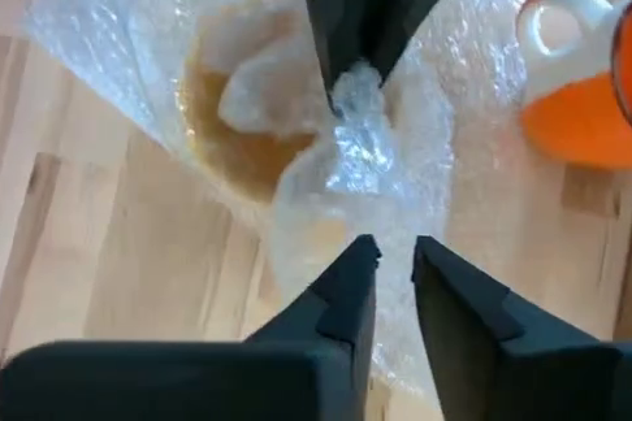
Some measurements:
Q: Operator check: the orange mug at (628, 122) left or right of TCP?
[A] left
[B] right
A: B
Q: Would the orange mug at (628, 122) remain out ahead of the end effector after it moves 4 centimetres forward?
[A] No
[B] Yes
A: B
